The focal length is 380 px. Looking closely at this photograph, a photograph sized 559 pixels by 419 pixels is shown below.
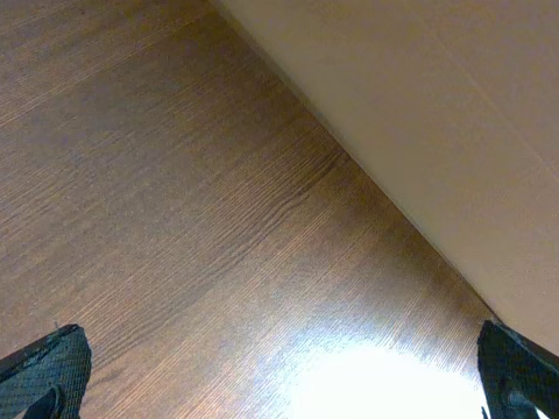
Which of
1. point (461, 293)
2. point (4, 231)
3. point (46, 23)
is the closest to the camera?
point (4, 231)

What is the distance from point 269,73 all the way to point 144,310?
35.2 centimetres

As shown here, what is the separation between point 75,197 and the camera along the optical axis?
398 millimetres

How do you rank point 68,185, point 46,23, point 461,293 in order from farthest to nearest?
point 461,293 → point 46,23 → point 68,185

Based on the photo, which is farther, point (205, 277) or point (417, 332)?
point (417, 332)

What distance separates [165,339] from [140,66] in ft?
1.082

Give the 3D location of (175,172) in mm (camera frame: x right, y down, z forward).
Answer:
(-123, -43, 441)

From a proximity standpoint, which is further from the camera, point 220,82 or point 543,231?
point 220,82

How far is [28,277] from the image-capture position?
362mm

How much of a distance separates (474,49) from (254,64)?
0.285 metres

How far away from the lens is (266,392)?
1.308 ft

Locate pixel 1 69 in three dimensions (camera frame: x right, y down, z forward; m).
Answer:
(-0.314, -0.159, 0.414)

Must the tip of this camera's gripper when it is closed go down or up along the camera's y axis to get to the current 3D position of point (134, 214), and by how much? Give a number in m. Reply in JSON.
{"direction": "up", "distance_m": 0.029}

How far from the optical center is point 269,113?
20.11 inches

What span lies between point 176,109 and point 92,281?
225 millimetres

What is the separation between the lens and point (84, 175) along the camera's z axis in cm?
40.8

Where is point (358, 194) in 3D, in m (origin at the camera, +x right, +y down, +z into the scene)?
(0.106, -0.020, 0.514)

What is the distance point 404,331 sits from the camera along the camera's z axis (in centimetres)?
47.3

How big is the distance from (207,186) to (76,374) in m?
0.375

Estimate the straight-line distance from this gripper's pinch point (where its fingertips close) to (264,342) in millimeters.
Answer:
339

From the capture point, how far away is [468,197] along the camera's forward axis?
0.445m

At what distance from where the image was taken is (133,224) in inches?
16.08

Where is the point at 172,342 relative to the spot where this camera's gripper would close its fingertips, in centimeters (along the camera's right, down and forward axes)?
(-10.7, 10.3, 29.1)

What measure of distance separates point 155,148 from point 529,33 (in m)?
0.383

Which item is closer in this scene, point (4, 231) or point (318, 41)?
point (4, 231)

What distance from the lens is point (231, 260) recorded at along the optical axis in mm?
430

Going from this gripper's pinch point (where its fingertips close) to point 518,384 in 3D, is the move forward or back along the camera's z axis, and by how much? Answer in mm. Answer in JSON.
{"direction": "back", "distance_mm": 18}
